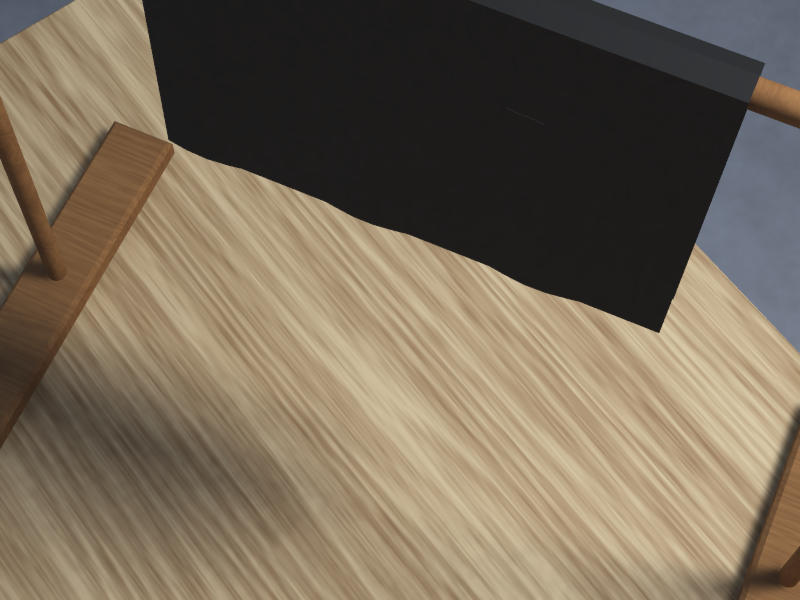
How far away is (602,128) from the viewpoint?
41.1 centimetres

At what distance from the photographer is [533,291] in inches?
27.96

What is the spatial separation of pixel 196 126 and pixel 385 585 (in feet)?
0.773

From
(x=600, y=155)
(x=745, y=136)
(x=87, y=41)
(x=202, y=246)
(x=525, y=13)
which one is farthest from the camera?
(x=745, y=136)

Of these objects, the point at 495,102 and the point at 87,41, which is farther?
the point at 87,41

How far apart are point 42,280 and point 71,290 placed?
0.014m

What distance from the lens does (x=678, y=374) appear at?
69.4 cm

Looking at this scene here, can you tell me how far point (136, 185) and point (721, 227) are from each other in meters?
1.009

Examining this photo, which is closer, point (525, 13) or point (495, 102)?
point (525, 13)

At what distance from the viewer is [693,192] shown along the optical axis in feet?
1.375

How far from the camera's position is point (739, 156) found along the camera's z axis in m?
1.659

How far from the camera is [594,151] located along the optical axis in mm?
421

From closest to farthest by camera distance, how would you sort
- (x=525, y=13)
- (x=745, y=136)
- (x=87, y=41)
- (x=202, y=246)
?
(x=525, y=13)
(x=202, y=246)
(x=87, y=41)
(x=745, y=136)

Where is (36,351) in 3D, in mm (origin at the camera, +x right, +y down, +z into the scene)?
(-155, 22, 681)

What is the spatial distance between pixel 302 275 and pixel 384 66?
290 mm

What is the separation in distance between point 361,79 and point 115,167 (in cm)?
30.6

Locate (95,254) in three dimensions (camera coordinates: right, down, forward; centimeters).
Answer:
(-13.4, -2.0, 70.1)

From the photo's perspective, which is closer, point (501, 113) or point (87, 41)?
point (501, 113)

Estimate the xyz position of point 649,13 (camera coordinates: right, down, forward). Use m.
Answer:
(0.272, -0.312, 1.736)

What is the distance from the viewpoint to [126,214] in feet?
2.333

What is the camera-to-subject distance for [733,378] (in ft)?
2.275

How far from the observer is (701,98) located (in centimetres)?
38.5

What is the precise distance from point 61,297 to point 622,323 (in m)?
0.246
